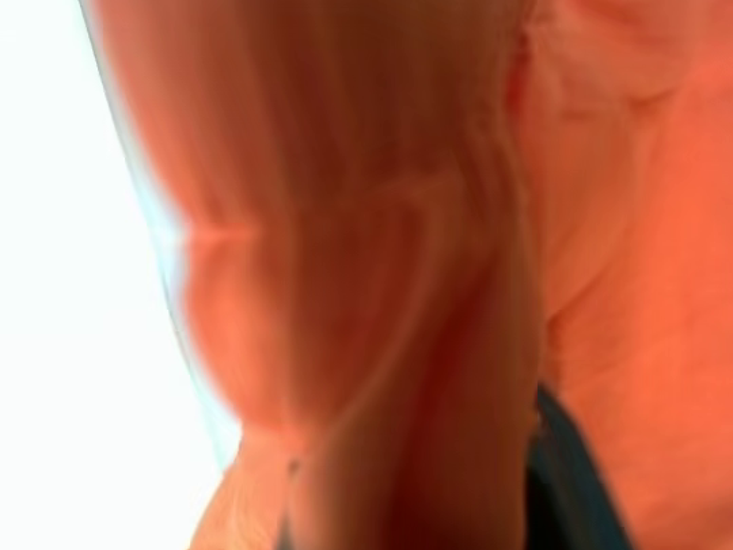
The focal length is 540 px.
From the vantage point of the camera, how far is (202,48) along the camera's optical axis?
105 mm

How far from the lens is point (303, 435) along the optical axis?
0.243ft

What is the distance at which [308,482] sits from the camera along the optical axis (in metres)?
0.07

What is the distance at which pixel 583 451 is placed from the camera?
0.242 ft

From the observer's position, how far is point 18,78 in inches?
15.90

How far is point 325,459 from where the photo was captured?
71mm

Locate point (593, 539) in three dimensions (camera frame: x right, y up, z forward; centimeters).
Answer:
(2.7, -3.1, 6.3)

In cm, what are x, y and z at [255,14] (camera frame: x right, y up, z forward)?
(-1.9, 4.4, 9.1)

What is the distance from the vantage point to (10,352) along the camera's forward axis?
1.308 feet

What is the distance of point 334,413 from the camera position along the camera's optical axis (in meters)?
0.08

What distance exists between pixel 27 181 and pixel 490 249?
1.390 feet

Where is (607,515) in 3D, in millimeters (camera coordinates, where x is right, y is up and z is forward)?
(30, -30, 66)

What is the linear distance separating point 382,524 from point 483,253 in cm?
3.9

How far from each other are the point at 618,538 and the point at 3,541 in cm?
48.5

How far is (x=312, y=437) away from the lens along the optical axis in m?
0.07
